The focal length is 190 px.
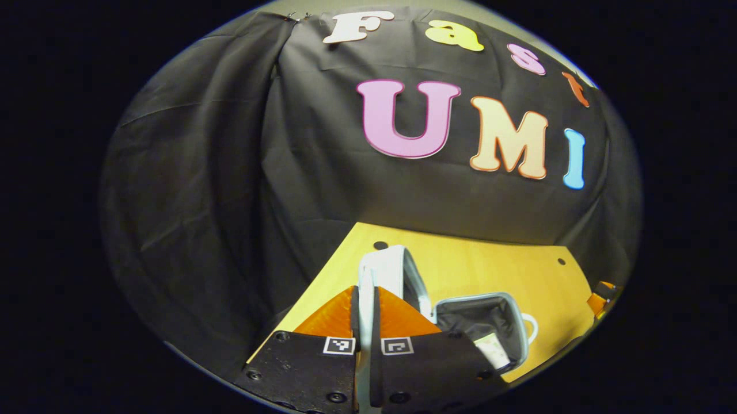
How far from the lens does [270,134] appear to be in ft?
2.072

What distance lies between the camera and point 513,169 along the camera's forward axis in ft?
1.611

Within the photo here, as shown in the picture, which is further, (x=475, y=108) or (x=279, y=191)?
(x=279, y=191)

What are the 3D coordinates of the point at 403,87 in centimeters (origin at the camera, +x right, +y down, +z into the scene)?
(11.4, -44.4, 45.4)

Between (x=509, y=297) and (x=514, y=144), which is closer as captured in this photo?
(x=509, y=297)

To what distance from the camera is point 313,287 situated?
46.6 centimetres

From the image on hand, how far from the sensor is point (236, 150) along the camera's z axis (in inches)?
20.91

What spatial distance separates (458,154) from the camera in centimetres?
52.3

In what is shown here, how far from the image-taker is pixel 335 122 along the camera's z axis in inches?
22.18

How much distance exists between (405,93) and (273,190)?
2.340 ft

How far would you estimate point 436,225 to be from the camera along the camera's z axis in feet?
2.291

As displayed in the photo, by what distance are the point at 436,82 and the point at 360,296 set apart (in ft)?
2.125

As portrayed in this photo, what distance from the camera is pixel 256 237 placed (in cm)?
71.2

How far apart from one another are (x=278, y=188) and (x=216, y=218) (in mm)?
338

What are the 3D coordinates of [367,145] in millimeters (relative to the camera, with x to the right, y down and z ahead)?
(-3, -248, 585)

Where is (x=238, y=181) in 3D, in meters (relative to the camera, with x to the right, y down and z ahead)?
(-0.503, -0.123, 0.578)

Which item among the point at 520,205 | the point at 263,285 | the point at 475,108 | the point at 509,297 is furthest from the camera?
the point at 263,285

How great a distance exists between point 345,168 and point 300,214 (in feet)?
1.150

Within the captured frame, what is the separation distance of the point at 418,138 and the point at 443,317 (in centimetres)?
58.2

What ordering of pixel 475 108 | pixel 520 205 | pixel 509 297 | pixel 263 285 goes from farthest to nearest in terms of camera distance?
1. pixel 263 285
2. pixel 520 205
3. pixel 475 108
4. pixel 509 297

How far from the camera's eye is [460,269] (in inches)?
20.50

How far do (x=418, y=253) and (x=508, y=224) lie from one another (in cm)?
42.4

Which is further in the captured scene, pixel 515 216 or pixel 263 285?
pixel 263 285
